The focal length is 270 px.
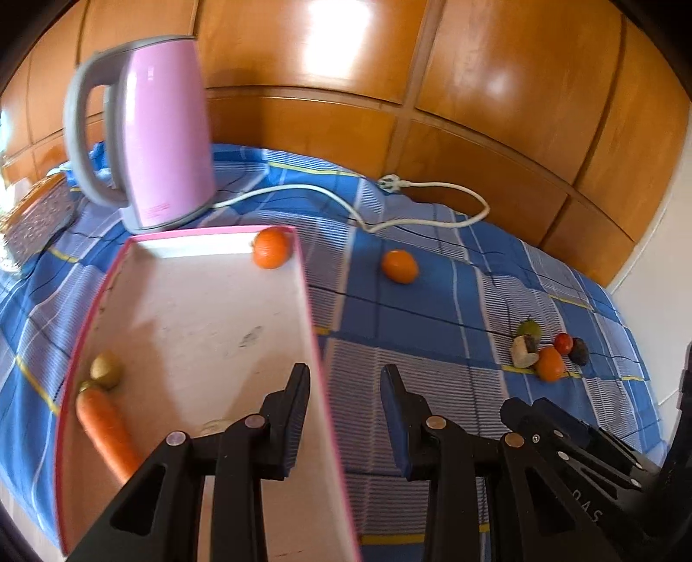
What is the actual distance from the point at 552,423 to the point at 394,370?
0.104m

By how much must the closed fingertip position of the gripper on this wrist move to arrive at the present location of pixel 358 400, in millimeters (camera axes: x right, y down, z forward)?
(11, 37, 52)

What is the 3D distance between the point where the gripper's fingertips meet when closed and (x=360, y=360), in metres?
0.078

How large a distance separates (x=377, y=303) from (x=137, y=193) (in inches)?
11.46

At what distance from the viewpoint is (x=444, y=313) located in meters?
0.265

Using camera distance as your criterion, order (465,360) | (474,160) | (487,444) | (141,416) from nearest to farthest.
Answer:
1. (487,444)
2. (141,416)
3. (465,360)
4. (474,160)

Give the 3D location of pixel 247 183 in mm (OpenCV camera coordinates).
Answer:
(-149, -182, 364)

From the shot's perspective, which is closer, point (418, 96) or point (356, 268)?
point (356, 268)

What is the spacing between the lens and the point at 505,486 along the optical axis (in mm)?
49

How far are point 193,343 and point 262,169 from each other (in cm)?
33.4

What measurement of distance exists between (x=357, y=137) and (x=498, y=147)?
9.79 inches

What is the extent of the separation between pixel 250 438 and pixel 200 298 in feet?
0.580

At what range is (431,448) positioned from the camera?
0.223 feet

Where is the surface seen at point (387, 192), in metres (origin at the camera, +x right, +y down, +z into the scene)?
(0.074, -0.185, 0.421)

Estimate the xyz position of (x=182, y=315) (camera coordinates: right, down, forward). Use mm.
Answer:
(-135, 12, 194)

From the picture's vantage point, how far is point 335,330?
0.221 metres

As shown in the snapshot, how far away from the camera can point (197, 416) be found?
0.145 metres

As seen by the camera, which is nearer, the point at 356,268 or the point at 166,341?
the point at 166,341

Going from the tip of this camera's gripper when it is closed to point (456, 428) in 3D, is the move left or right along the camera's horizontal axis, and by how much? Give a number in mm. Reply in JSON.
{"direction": "right", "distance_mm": 36}

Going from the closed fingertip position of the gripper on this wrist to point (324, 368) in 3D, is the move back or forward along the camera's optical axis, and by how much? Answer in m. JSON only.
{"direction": "forward", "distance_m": 0.063}

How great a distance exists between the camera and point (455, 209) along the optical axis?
444 mm

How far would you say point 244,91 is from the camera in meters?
0.315

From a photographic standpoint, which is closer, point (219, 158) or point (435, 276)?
point (435, 276)

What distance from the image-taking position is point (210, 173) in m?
0.282

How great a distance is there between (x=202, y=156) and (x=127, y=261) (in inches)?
5.90

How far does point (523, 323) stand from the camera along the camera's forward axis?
25.6cm

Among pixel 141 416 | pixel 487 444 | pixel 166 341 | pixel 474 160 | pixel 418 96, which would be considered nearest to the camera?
pixel 487 444
